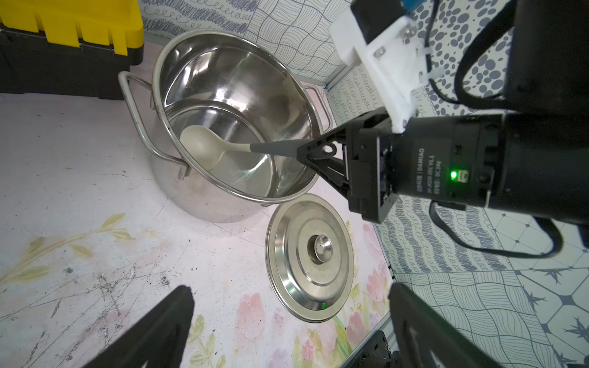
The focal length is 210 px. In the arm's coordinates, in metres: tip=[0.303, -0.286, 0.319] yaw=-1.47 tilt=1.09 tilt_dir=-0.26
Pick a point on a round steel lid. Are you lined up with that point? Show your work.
Round steel lid: at (309, 254)
Going straight down, the gripper lands at: (180, 300)
Gap right in the picture ~ 0.243 m
Gap up in the picture ~ 0.084 m
Picture right, in the arm's axes = (cos(yaw), sin(yaw)) = (cos(-1.47), sin(-1.47)) = (0.101, -0.995)
Picture up, in the arm's axes = (-sin(yaw), cos(yaw)) = (0.995, 0.101)
Move = gap right * picture right + gap up * picture up = 0.243 * (0.101, -0.995) + 0.084 * (0.995, 0.101) = (0.108, -0.233) m
Target = tip + move = (0.303, -0.286) + (0.108, -0.233) = (0.411, -0.519) m
Length of the move = sqrt(0.108**2 + (-0.233)**2) = 0.257 m
Lined up (within 0.02 m)? 0.257 >= 0.02, so no
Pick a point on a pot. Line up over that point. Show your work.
Pot: at (221, 86)
Going straight down, the gripper lands at: (180, 300)
Gap right in the picture ~ -0.021 m (measured parallel to the ground, though from here the point appears right of the landing spot)
Gap up in the picture ~ 0.351 m
Picture right, in the arm's axes = (cos(yaw), sin(yaw)) = (cos(-1.47), sin(-1.47)) = (0.101, -0.995)
Picture up, in the arm's axes = (-sin(yaw), cos(yaw)) = (0.995, 0.101)
Move = gap right * picture right + gap up * picture up = -0.021 * (0.101, -0.995) + 0.351 * (0.995, 0.101) = (0.347, 0.056) m
Target = tip + move = (0.303, -0.286) + (0.347, 0.056) = (0.650, -0.230) m
Length of the move = sqrt(0.347**2 + 0.056**2) = 0.351 m
Lined up to begin with (within 0.02 m)? 0.351 >= 0.02, so no
